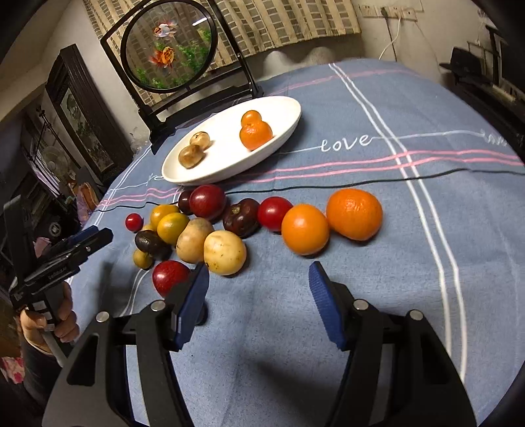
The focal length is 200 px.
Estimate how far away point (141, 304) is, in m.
0.182
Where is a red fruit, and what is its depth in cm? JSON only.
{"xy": [272, 211], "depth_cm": 17.3}
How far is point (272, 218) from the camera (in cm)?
17.3
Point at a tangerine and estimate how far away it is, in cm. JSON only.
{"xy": [354, 212], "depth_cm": 12.6}
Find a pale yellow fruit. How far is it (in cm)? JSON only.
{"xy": [225, 249], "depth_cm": 15.7}
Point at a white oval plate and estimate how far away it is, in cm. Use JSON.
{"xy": [226, 157], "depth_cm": 30.5}
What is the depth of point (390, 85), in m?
0.269
